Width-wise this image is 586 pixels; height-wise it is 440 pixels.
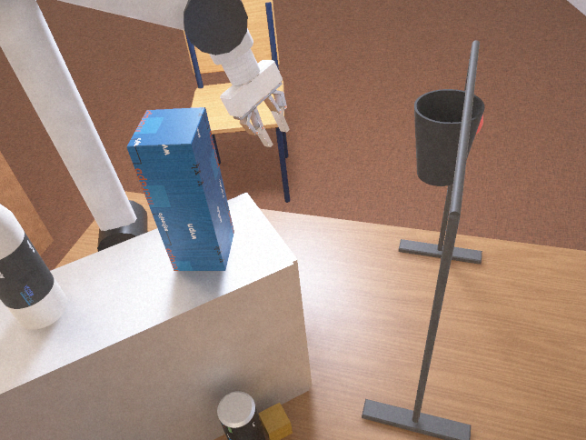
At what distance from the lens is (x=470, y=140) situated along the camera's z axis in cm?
65.0

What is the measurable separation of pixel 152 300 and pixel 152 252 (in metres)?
0.084

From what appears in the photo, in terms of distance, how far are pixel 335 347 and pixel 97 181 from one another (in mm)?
515

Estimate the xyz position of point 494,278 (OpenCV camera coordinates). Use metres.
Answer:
(0.387, 0.113, 0.962)

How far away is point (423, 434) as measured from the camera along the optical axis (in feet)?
2.453

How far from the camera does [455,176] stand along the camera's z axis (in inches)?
20.04

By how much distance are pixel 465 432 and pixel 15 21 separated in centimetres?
87.0

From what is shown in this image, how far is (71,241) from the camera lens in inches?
94.00

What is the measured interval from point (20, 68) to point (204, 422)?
1.934 feet

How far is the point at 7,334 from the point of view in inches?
22.15

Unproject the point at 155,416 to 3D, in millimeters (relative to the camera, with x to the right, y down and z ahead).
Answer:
(-189, 270, 659)

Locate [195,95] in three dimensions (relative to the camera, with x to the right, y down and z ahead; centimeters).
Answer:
(-47.3, -60.1, 239.6)

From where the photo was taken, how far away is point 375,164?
2.627 meters

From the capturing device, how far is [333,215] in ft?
7.751

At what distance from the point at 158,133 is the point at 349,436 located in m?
0.543

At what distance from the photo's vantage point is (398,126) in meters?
2.866

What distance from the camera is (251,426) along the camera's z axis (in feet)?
2.176
